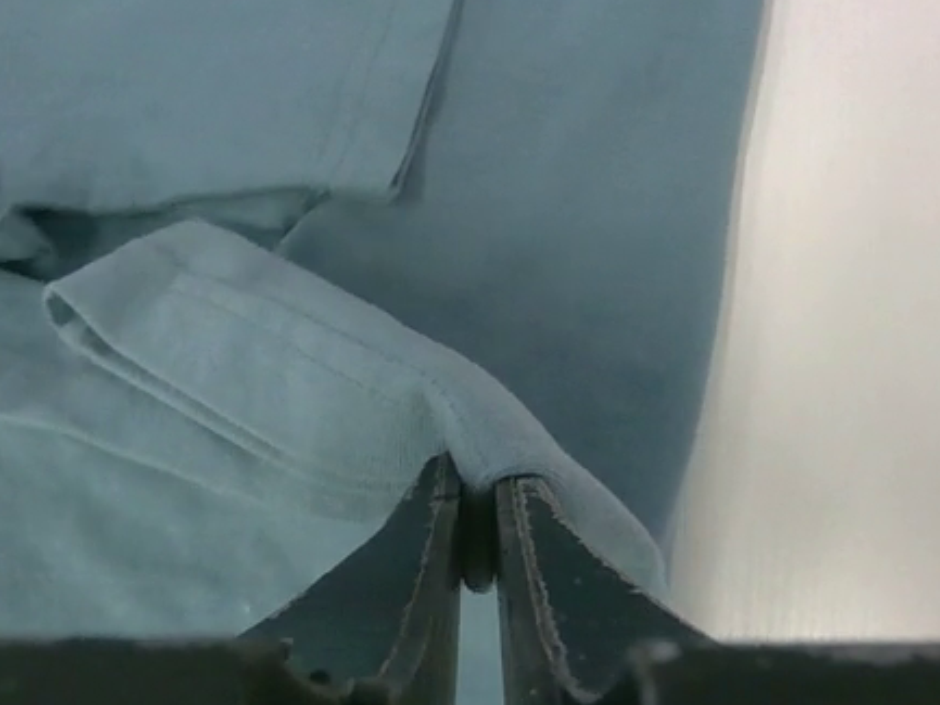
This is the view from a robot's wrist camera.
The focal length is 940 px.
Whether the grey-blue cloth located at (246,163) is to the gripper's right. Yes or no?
no

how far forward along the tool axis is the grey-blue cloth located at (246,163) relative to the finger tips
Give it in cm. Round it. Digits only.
12

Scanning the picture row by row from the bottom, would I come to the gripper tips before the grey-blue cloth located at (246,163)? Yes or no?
yes

